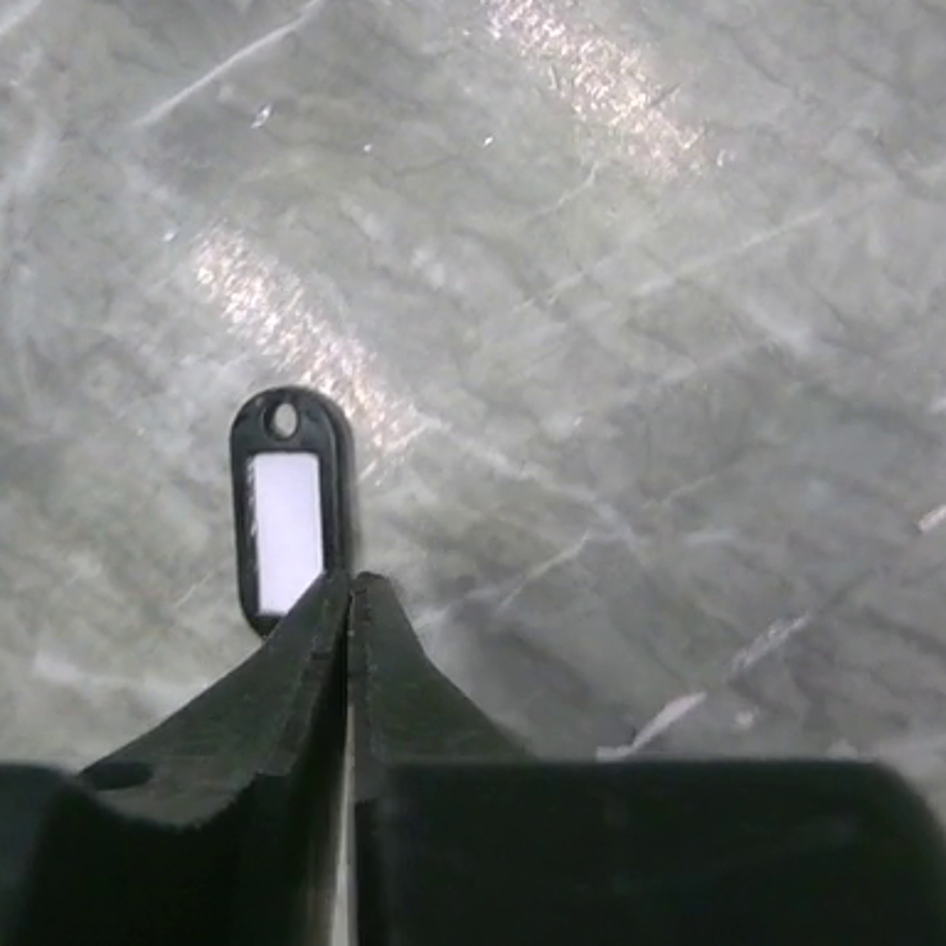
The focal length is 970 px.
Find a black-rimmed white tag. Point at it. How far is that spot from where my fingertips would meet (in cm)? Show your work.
Where the fingertips would meet: pixel (347, 595), depth ≈ 14.9 cm
Black-rimmed white tag: pixel (291, 442), depth ≈ 17.6 cm
Forward = object depth − fingertip depth = 17.6 − 14.9 = 2.7 cm
Right of the fingertips ≈ -1.1 cm
Down from the fingertips ≈ -2.4 cm
Straight-line distance = √(forward² + right² + down²) = √(2.7² + (-1.1)² + (-2.4)²) = 3.8 cm
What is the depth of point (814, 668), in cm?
16.0
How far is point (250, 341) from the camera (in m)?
0.177
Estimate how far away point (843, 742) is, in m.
0.161
